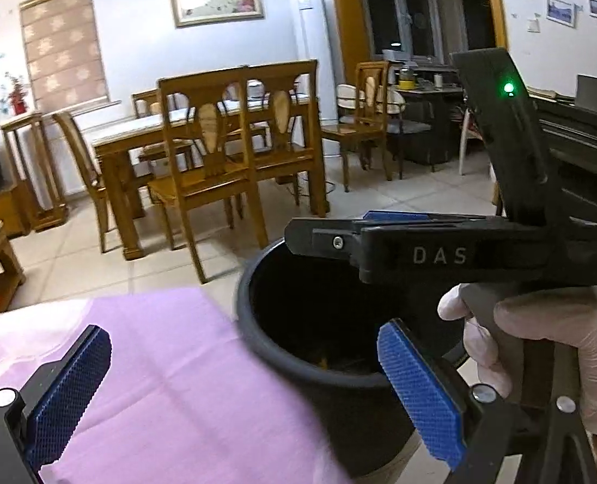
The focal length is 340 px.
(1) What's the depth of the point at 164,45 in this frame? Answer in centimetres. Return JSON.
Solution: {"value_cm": 286.5}
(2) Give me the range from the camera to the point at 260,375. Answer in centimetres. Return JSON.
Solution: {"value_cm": 26.6}
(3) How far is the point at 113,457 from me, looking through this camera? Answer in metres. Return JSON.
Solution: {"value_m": 0.187}
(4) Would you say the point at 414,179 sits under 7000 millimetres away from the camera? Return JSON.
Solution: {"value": true}
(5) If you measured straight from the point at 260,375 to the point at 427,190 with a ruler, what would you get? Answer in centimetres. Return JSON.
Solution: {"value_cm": 264.9}
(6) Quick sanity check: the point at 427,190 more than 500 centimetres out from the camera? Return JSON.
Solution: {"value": false}
